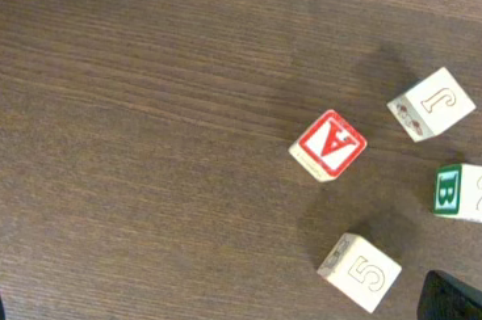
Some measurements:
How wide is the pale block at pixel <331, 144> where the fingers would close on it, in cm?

3.6

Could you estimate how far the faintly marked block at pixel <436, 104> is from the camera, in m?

0.246

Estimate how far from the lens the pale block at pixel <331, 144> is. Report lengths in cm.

24.3

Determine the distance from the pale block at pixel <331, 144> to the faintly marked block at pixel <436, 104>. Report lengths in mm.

67

